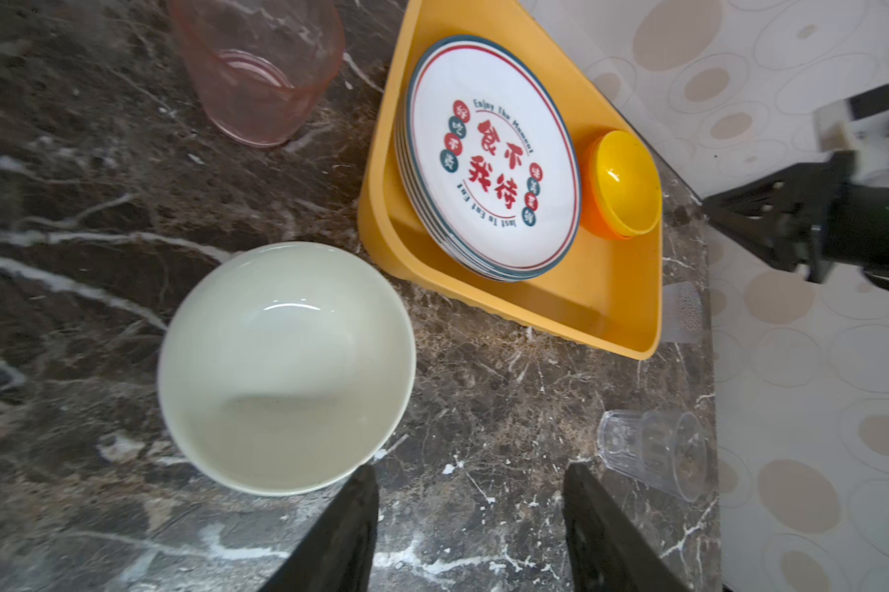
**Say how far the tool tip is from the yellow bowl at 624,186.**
40.9 cm.

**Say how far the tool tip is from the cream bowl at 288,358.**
16.2 cm.

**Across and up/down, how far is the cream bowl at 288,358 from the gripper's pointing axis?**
Left 11.2 cm, down 3.9 cm.

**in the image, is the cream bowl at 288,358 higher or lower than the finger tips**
Higher.

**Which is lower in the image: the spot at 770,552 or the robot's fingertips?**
The spot at 770,552.

